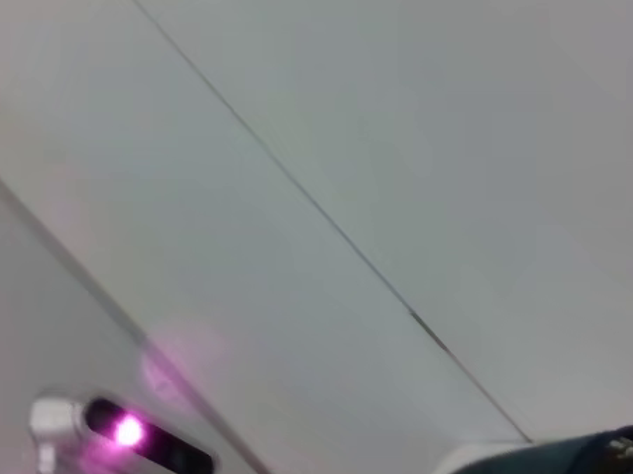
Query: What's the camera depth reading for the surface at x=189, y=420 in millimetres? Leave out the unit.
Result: 1272
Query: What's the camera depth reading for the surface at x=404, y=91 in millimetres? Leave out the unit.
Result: 481
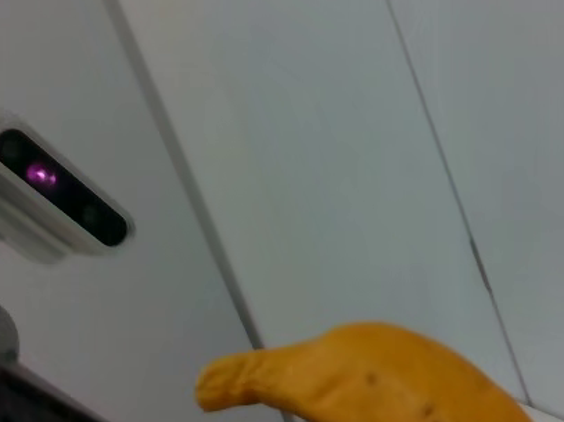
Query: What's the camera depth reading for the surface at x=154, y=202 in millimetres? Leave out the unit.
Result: 1227
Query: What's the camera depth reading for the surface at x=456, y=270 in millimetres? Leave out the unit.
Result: 606
